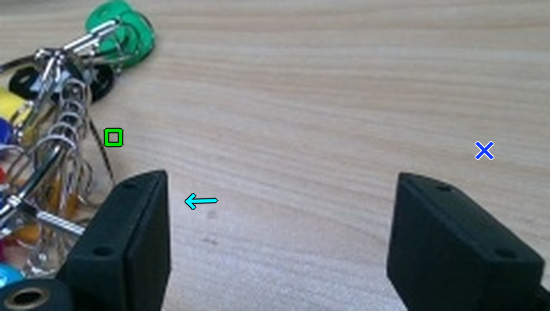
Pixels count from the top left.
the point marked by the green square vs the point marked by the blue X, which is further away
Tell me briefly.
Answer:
The point marked by the green square is the farther one.
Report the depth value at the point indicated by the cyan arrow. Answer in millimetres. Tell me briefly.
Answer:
Approximately 151 mm.
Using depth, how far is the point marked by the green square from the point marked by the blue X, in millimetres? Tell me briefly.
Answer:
About 120 mm apart.
